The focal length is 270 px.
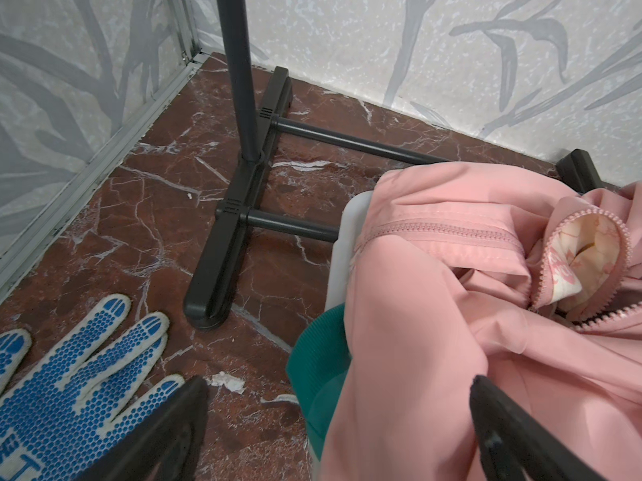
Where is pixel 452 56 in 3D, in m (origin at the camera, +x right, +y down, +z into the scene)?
(0.223, -0.291, 0.438)

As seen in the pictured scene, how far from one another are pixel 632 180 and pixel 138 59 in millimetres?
958

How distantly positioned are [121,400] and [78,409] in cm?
2.8

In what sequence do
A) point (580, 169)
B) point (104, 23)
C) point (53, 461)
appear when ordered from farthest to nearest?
point (580, 169), point (104, 23), point (53, 461)

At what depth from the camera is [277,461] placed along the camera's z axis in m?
0.242

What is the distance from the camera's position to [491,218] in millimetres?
194

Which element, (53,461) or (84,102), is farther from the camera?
(84,102)

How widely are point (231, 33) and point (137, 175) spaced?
0.218m

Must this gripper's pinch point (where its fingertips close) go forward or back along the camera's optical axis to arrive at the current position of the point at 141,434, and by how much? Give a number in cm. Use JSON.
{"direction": "back", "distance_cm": 2.3}

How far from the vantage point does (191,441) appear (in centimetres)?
9.0

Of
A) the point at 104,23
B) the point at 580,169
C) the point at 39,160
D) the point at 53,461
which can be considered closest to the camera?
the point at 53,461

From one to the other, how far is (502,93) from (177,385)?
0.622 meters

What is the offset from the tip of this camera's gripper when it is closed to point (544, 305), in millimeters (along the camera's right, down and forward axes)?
(147, -8, 79)

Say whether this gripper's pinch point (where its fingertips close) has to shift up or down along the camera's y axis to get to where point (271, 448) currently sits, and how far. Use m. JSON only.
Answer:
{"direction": "down", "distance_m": 0.124}

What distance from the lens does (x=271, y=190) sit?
1.236ft

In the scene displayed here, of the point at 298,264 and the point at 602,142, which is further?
the point at 602,142

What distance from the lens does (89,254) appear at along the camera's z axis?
1.004 feet

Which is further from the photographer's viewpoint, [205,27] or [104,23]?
[205,27]

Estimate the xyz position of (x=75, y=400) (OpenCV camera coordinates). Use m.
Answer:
(-0.200, 0.123, 0.239)

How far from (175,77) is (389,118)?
392mm

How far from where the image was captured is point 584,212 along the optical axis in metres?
0.164

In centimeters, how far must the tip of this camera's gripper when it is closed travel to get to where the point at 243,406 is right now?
20.3

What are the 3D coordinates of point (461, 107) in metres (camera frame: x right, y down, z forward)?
(0.270, -0.239, 0.496)

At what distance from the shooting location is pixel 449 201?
20.4cm

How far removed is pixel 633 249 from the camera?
165mm

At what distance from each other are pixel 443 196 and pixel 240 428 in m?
0.258

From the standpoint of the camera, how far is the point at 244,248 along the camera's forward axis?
1.051 ft
